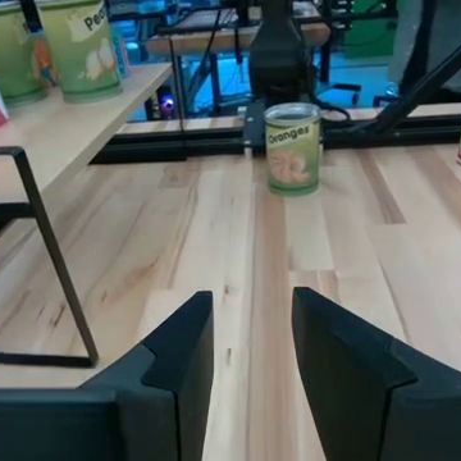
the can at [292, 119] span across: 63 mm
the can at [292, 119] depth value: 487 mm
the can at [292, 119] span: 111 mm
